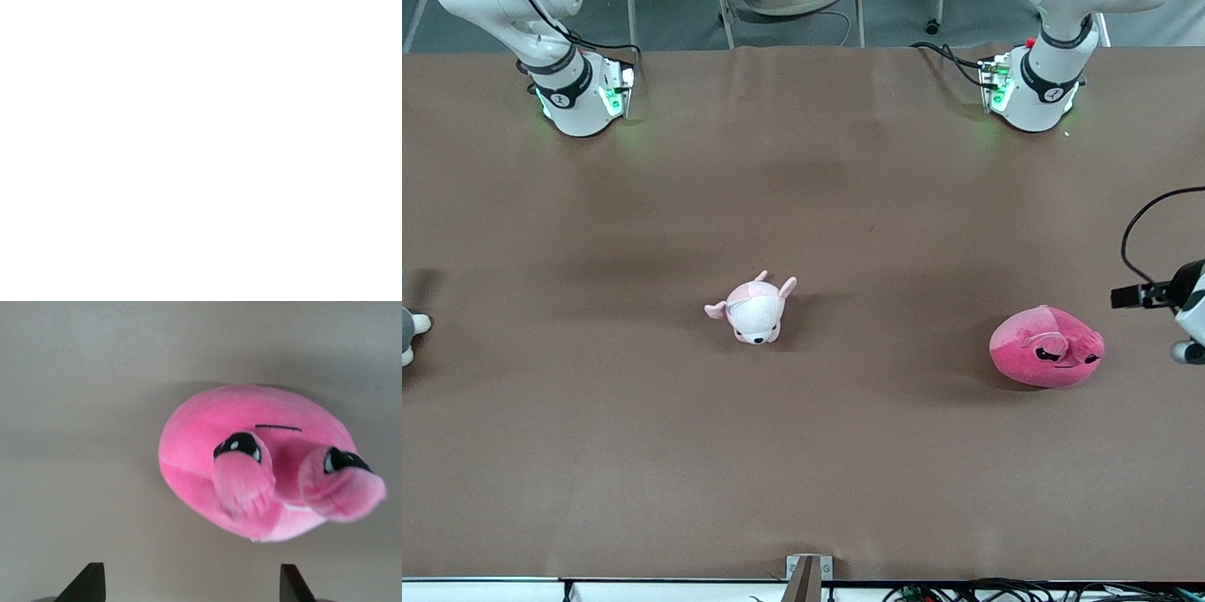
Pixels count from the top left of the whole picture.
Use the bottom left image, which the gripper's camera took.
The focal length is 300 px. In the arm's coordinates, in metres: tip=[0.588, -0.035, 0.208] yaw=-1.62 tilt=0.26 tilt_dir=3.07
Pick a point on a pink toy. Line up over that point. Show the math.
Pink toy: at (262, 462)
Going straight down, the gripper lands at: (199, 503)
Gap right in the picture ≈ 0.041 m
Gap up in the picture ≈ 0.058 m
Picture right, in the arm's axes = (cos(yaw), sin(yaw)) = (cos(-1.62), sin(-1.62)) = (-0.049, -0.999)
Picture up, in the arm's axes = (-sin(yaw), cos(yaw)) = (0.999, -0.049)
Move = gap right · picture right + gap up · picture up = 0.041 · (-0.049, -0.999) + 0.058 · (0.999, -0.049) = (0.056, -0.044) m
Goal = tip + move = (0.588, -0.035) + (0.056, -0.044) = (0.644, -0.079) m
Distance to move = √(0.056² + (-0.044)²) = 0.071 m
Lined up before moving (within 0.02 m)? 0.071 ≥ 0.02, so no
